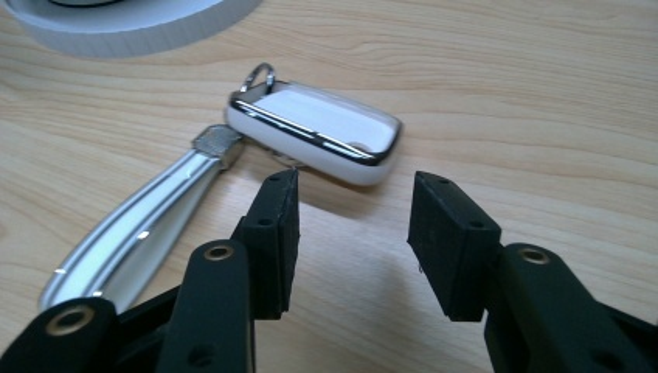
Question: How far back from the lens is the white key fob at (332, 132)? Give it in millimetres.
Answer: 126 mm.

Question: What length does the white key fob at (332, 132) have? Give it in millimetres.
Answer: 68 mm.

